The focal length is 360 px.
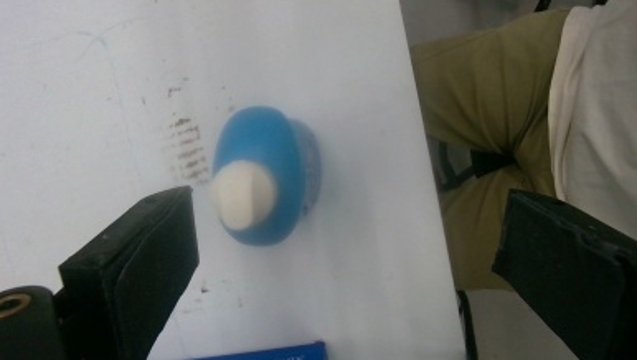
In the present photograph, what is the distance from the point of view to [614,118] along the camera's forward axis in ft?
1.195

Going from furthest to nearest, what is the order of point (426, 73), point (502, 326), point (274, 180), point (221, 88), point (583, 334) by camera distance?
point (502, 326), point (426, 73), point (221, 88), point (274, 180), point (583, 334)

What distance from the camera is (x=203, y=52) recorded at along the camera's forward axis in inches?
14.31

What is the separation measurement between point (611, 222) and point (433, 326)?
22.3 centimetres

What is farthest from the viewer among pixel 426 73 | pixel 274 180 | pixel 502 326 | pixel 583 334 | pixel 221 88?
pixel 502 326

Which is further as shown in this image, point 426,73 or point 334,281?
point 426,73

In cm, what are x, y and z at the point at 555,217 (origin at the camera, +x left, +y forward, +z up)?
(-5.1, 7.8, -0.8)

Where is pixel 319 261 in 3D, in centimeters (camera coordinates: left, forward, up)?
(-0.1, 37.2, -8.5)

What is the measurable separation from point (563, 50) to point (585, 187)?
163mm

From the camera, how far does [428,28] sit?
37.42 inches

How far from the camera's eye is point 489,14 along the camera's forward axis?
0.941m

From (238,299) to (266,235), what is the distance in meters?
0.223

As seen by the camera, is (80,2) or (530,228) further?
(80,2)

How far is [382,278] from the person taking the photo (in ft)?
1.211

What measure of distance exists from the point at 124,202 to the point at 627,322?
415mm

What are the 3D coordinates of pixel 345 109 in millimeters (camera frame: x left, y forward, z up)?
(-27, 358, 70)

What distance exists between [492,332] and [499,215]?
2.044 feet

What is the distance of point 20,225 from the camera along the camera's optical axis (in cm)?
39.5

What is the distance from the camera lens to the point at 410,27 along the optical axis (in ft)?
3.123

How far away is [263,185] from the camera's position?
17.6 centimetres

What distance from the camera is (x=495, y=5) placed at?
93.8 centimetres

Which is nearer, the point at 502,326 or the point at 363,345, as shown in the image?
the point at 363,345

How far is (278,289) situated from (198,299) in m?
0.088
